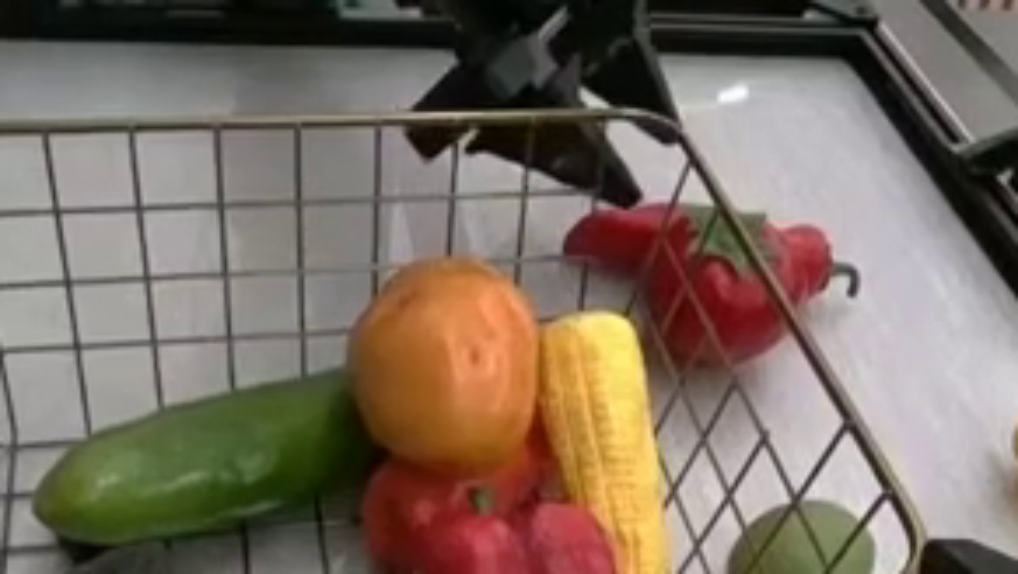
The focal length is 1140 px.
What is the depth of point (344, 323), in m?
0.505
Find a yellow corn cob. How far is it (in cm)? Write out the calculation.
Location: (592, 397)
Edge pixels: (560, 470), (657, 456)
Size in pixels = √((657 − 560)² + (470 − 456)²) = 98 px
Physical size ≈ 3.4 cm
Distance from the camera = focal length × physical size ÷ size in pixels = 1140 × 3.4 ÷ 98 = 39.6 cm
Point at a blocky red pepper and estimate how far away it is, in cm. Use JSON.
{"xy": [711, 302], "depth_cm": 47.0}
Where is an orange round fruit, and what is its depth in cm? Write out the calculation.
Location: (446, 327)
Edge pixels: (444, 260), (444, 470)
Size in pixels = 470 − 260 = 210 px
Physical size ≈ 7.2 cm
Distance from the camera = focal length × physical size ÷ size in pixels = 1140 × 7.2 ÷ 210 = 39.1 cm
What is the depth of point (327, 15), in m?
0.665
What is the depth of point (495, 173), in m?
0.600
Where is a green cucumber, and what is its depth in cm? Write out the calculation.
Location: (229, 460)
Edge pixels: (187, 403), (217, 525)
Size in pixels = √((217 − 187)² + (525 − 403)²) = 126 px
Physical size ≈ 4.5 cm
Distance from the camera = focal length × physical size ÷ size in pixels = 1140 × 4.5 ÷ 126 = 40.7 cm
